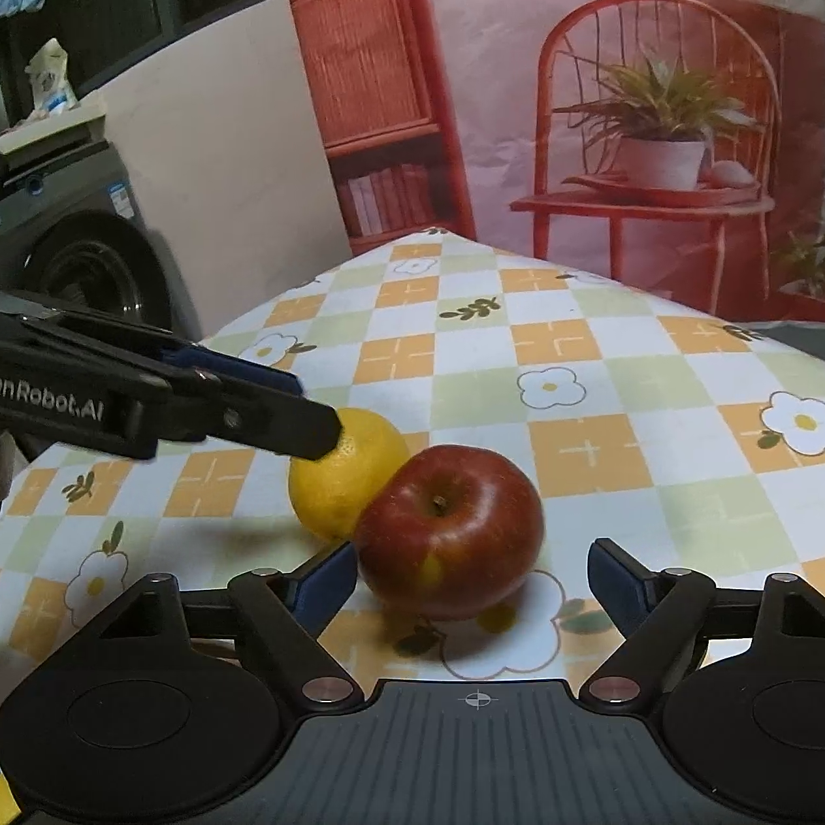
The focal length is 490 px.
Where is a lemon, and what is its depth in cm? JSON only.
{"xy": [329, 490], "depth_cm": 19.0}
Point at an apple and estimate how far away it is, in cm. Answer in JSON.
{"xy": [452, 534], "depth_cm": 15.1}
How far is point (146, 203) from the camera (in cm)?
94.4
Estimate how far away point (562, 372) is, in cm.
29.9
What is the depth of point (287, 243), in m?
1.049
